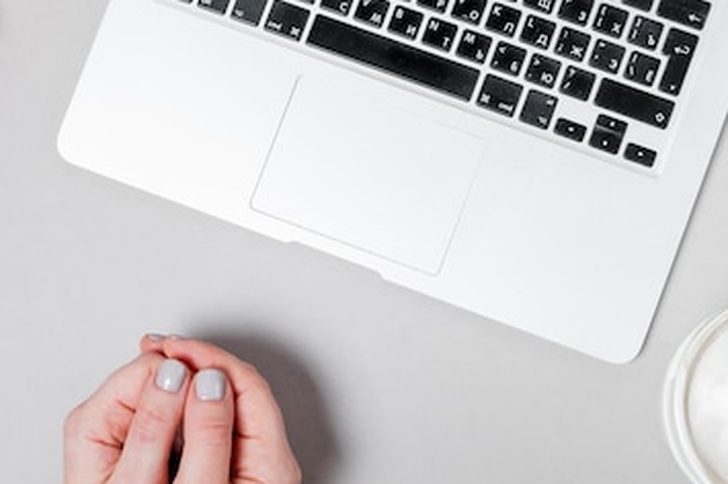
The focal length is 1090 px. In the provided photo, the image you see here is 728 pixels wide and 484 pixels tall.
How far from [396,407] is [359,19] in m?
0.23

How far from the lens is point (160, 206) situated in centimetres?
68

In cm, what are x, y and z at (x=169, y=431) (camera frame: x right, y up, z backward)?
(-12, -12, -65)

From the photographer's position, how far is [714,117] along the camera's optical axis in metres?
0.66

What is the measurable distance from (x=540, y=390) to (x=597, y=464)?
56 millimetres

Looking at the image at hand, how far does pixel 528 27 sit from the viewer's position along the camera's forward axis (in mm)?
650

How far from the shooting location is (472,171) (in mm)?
649

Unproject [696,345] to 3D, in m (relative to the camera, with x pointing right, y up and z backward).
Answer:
(0.18, -0.06, -0.61)

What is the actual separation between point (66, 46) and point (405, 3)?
0.70ft

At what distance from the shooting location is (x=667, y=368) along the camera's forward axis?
661 mm

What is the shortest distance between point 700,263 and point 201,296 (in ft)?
0.99

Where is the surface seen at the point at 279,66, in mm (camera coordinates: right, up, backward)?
(-50, 104, -654)

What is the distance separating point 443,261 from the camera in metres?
0.65

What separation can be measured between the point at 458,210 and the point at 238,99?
0.48 feet

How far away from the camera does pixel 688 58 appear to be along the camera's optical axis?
0.66 meters

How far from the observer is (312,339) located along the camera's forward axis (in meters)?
0.67

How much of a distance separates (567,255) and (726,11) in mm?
172

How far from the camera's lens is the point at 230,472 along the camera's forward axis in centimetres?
68
